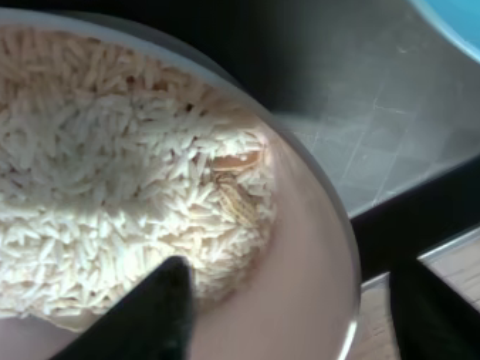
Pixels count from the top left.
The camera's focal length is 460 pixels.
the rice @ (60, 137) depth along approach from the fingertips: 0.02 m
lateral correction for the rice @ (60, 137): left
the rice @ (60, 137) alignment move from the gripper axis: left: 0.05 m, up: 0.02 m
